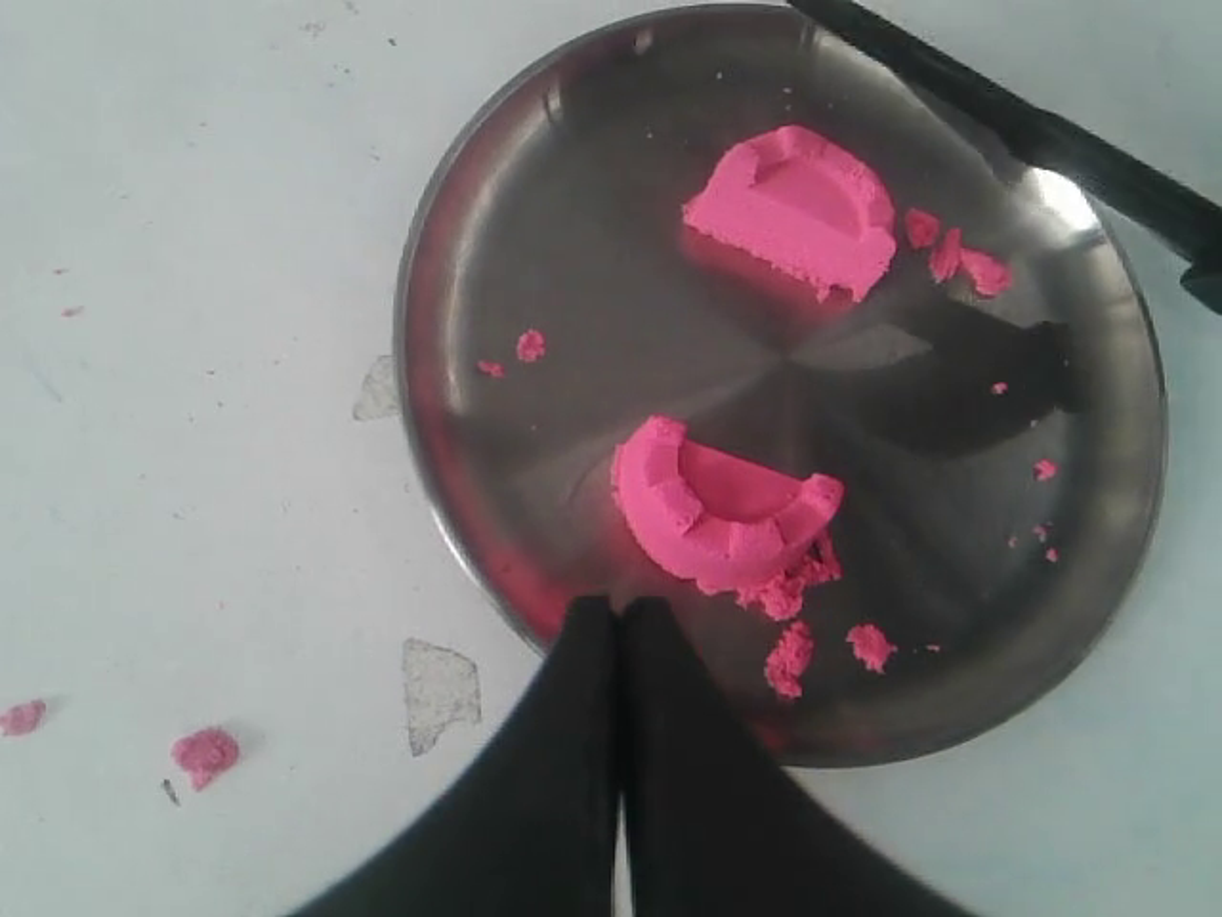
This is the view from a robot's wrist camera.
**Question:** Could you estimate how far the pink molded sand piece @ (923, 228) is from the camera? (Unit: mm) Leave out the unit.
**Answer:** 348

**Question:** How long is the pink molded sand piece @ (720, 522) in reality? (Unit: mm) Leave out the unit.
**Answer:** 64

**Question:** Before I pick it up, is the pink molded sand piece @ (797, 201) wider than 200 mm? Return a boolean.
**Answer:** False

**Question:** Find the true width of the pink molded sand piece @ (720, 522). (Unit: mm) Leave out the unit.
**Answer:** 41

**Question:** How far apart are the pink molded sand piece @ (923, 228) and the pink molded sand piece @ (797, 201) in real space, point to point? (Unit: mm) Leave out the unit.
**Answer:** 56

